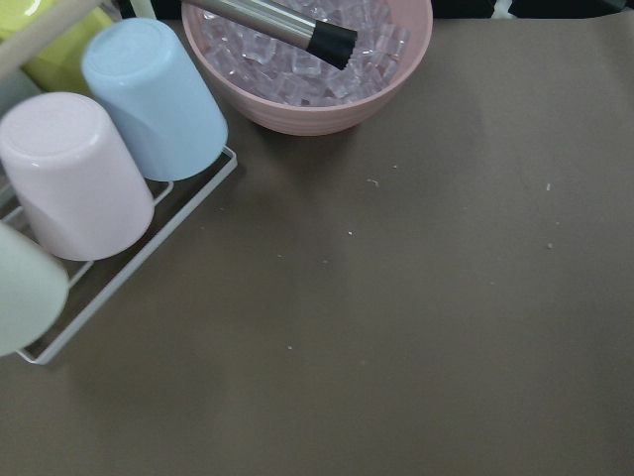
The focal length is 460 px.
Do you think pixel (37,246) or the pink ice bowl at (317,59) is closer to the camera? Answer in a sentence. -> Of the pink ice bowl at (317,59) and pixel (37,246), the one nearer the lens is pixel (37,246).
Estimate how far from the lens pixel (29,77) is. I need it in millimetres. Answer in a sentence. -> The range from the camera to pixel (29,77) is 301mm.
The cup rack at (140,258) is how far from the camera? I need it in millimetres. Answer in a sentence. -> The cup rack at (140,258) has a depth from the camera of 379mm.
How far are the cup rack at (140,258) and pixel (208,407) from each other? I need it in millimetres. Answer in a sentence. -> Pixel (208,407) lies at a distance from the cup rack at (140,258) of about 132mm.
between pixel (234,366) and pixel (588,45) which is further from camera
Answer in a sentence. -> In this photo, of pixel (234,366) and pixel (588,45), the more distant one is pixel (588,45).
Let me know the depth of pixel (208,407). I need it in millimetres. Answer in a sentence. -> Pixel (208,407) lies at roughly 350mm from the camera.
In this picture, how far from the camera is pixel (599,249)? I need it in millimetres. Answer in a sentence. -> Along the camera's viewing axis, pixel (599,249) is 418mm out.
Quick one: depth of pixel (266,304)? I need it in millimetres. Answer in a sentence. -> Measured from the camera, pixel (266,304) is 379mm away.
